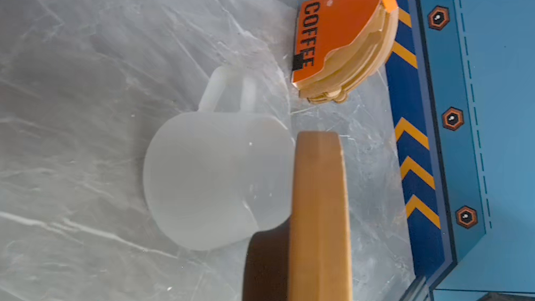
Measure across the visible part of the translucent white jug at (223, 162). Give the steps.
Physical size ≈ 11.0 cm
Edge pixels: (151, 212), (282, 123)
Size in pixels = √((282 - 151)² + (212 - 123)²) = 158 px
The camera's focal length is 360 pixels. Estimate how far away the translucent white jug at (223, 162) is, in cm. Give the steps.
Depth = focal length · physical size / size in pixels = 360 · 11.0 / 158 = 25.1 cm
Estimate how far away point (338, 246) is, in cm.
7.2
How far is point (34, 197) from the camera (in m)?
0.20
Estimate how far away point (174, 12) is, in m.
0.30
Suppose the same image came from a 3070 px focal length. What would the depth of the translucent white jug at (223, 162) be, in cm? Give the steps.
Depth = focal length · physical size / size in pixels = 3070 · 11.0 / 158 = 213.7 cm
